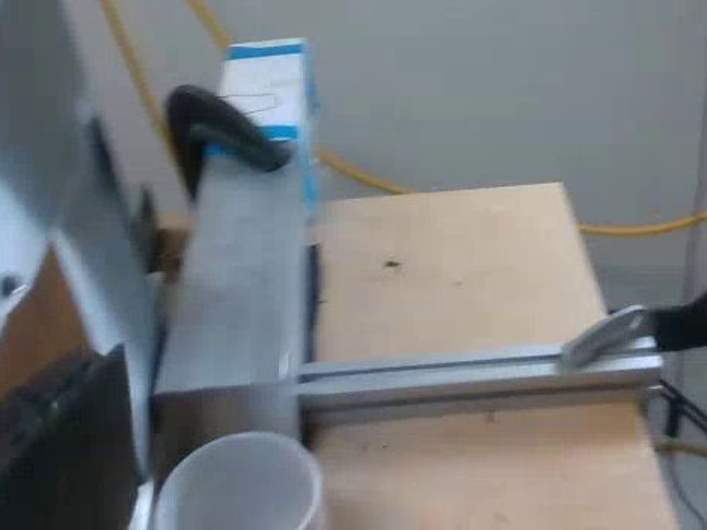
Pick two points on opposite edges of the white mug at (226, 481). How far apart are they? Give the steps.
Actual span ~ 7.9 cm
Edges: (166, 481), (320, 481)
Span in pixels = 320 - 166 = 154 px
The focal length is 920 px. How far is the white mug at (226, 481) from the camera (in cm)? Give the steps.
Distance = focal length * actual span / span in pixels = 920 * 7.9 / 154 = 47.2 cm
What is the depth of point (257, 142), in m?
0.76
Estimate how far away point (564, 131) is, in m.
1.33
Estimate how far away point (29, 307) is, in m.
0.45
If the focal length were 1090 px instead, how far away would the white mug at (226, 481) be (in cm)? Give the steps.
Distance = focal length * actual span / span in pixels = 1090 * 7.9 / 154 = 55.9 cm
